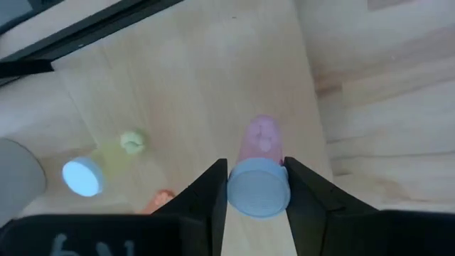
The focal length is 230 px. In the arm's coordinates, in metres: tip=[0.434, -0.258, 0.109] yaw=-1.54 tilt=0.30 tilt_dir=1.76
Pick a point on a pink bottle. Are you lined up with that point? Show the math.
Pink bottle: pixel (262, 142)
Where the gripper would land: (253, 167)
Error right in the image ≈ 0.001 m
Error up in the image ≈ 0.006 m
Image right, in the arm's axes = (cos(yaw), sin(yaw)) = (cos(-1.54), sin(-1.54)) = (0.031, -1.000)
Image up, in the arm's axes = (-sin(yaw), cos(yaw)) = (1.000, 0.031)
Move = error right × image right + error up × image up = 0.001 × (0.031, -1.000) + 0.006 × (1.000, 0.031) = (0.006, -0.001) m
New position = tip + move = (0.434, -0.258) + (0.006, -0.001) = (0.440, -0.259) m
Length of the move = √(0.006² + (-0.001)²) = 0.006 m
Lined up (within 0.02 m)? 0.006 < 0.02, so yes
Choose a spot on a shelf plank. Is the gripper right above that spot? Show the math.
Shelf plank: pixel (212, 84)
Where the gripper would land: (253, 167)
Error right in the image ≈ -0.041 m
Error up in the image ≈ 0.024 m
Image right, in the arm's axes = (cos(yaw), sin(yaw)) = (cos(-1.54), sin(-1.54)) = (0.031, -1.000)
Image up, in the arm's axes = (-sin(yaw), cos(yaw)) = (1.000, 0.031)
Move = error right × image right + error up × image up = -0.041 × (0.031, -1.000) + 0.024 × (1.000, 0.031) = (0.023, 0.042) m
New position = tip + move = (0.434, -0.258) + (0.023, 0.042) = (0.457, -0.216) m
Length of the move = √(0.023² + 0.042²) = 0.048 m
Lined up (within 0.02 m)? 0.048 ≥ 0.02, so no
